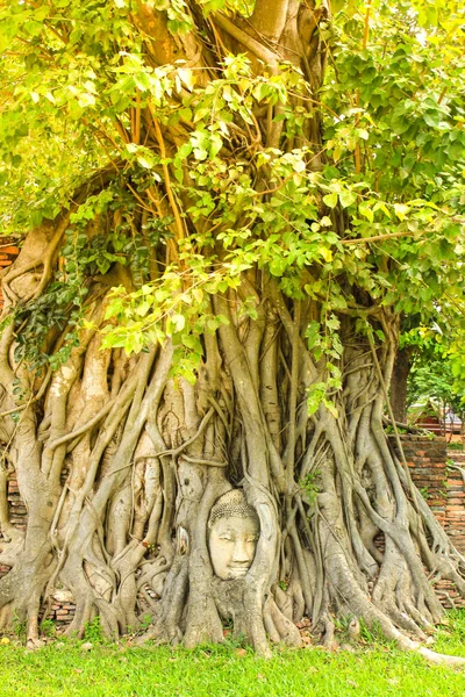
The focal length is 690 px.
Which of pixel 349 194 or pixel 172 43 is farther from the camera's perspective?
pixel 172 43

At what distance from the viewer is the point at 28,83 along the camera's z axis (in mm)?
4227

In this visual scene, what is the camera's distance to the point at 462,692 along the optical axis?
11.9 ft

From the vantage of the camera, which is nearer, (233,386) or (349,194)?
(349,194)

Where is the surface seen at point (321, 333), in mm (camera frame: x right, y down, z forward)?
(668, -109, 5168)

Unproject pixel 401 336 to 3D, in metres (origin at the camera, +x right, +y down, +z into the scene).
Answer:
(2.21, -0.16, 9.00)

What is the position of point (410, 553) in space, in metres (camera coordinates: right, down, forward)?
(1.30, 1.50, 5.03)

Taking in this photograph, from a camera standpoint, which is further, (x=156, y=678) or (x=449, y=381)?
(x=449, y=381)

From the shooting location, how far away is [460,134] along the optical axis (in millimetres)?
4066

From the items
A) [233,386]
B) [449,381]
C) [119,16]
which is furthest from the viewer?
[449,381]

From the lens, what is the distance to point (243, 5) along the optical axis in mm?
5574

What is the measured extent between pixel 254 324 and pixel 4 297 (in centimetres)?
234

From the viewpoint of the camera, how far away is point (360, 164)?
5.08 meters

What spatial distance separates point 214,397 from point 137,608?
1.63 m

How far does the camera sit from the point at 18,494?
5.61 m

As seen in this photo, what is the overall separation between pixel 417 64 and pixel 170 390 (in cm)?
292

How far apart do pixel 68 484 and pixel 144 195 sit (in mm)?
2420

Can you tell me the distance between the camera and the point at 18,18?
3969mm

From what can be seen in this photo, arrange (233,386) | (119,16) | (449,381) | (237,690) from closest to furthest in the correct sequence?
1. (237,690)
2. (119,16)
3. (233,386)
4. (449,381)

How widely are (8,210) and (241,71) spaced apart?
3.08 m

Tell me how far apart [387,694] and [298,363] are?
2525 millimetres

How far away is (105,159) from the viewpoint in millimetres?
6375

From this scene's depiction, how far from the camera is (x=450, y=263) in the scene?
15.3ft
